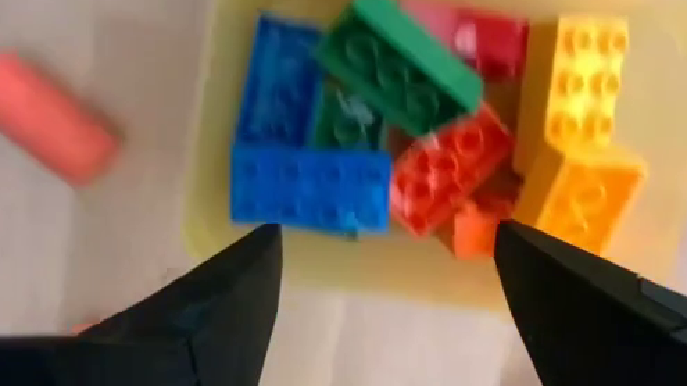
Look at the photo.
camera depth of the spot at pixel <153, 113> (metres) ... 0.214
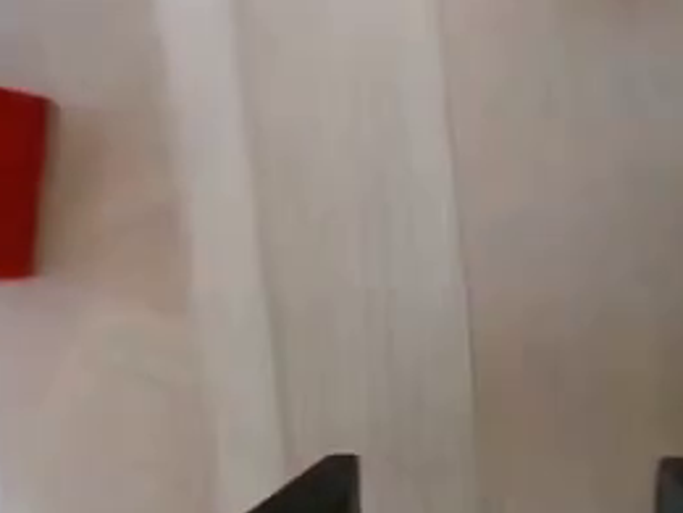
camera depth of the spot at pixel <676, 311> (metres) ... 0.113
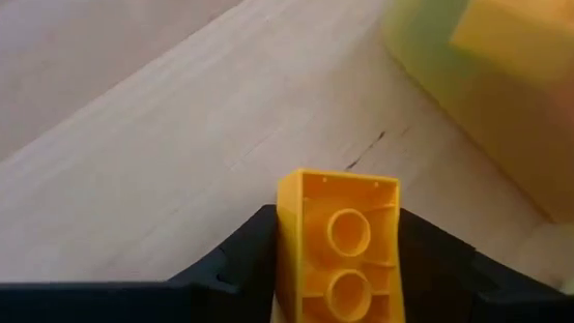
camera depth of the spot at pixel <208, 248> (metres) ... 0.106
